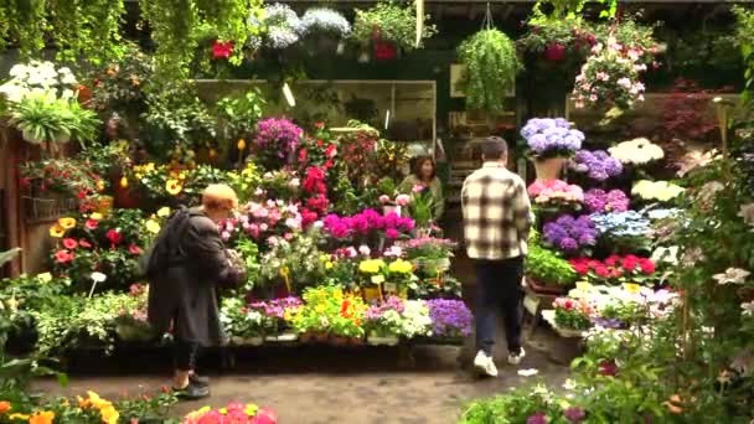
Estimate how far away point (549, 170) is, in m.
6.730
